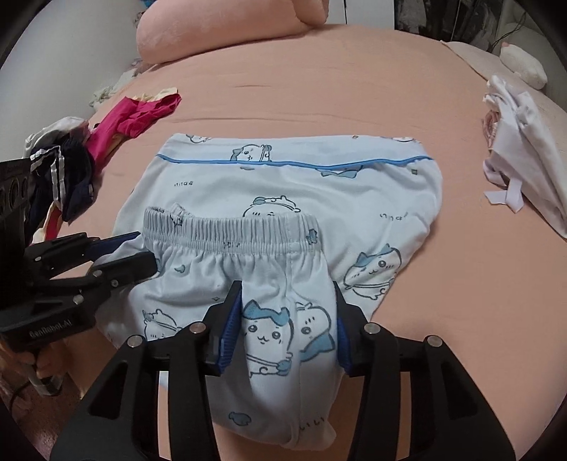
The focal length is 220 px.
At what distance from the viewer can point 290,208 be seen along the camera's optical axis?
5.83 inches

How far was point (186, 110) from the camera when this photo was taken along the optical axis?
288mm

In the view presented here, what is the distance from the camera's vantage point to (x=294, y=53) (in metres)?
0.37

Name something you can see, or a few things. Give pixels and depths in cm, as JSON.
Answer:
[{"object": "pale blue pajama shorts", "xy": [269, 269], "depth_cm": 12.3}, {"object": "pink bed", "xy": [319, 88], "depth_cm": 25.2}]

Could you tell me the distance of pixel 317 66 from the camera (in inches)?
12.03

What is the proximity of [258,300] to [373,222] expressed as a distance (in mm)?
86

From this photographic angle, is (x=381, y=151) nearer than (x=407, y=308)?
No

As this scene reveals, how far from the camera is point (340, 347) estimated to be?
0.08 metres

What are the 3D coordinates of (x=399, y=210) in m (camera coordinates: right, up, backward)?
(0.079, 0.015, -0.131)

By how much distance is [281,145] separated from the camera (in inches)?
7.19

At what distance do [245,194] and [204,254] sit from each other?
0.188ft

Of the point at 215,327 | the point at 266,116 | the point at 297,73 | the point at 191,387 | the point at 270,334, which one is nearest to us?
the point at 191,387

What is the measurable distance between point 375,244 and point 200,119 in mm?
272

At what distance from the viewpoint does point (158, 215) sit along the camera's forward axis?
14.1 cm

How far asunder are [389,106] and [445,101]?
0.426 ft

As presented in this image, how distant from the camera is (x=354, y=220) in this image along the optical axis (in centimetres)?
13.6

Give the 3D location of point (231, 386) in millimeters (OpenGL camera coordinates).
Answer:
(-27, -83, -94)
